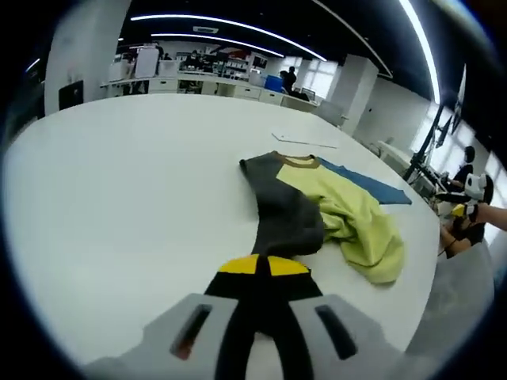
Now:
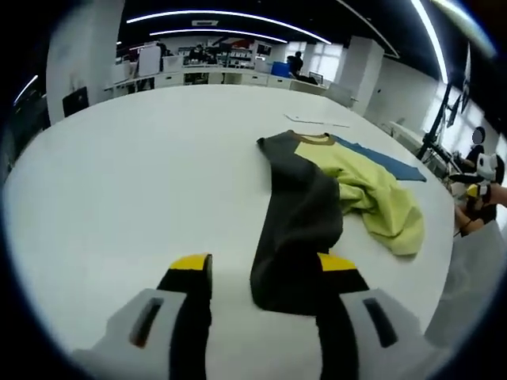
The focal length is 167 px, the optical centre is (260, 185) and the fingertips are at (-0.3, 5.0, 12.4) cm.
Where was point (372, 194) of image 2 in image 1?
[352, 223]
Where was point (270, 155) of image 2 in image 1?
[252, 179]
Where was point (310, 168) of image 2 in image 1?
[292, 194]
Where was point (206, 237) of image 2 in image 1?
[192, 252]
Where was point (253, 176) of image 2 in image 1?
[235, 198]
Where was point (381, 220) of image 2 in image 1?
[360, 249]
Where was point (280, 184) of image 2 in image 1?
[264, 210]
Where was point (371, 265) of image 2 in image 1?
[346, 293]
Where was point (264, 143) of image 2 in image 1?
[246, 165]
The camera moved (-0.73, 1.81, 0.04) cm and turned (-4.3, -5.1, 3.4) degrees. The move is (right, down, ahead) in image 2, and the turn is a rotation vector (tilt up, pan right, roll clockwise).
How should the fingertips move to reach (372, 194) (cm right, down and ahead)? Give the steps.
In image 1: (352, 223)
Lens distortion: too large to triangulate
Estimated depth ≈ 19.3 cm
Right of the camera ≈ 15.4 cm
Down from the camera ≈ 1.2 cm
From the fingertips = (right, down, depth) - fingertips = (15.4, 1.2, 19.3) - (-0.3, 5.0, 12.4) = (15.7, -3.8, 6.9) cm
Is that point where the fingertips would close? no
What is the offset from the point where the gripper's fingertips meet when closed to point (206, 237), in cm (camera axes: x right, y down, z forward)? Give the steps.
In image 1: (192, 252)
Lens distortion: too large to triangulate
Estimated depth ≈ 15.7 cm
Right of the camera ≈ -5.5 cm
Down from the camera ≈ 5.2 cm
From the fingertips = (right, down, depth) - fingertips = (-5.5, 5.2, 15.7) - (-0.3, 5.0, 12.4) = (-5.2, 0.2, 3.3) cm
Is that point where the fingertips would close? no
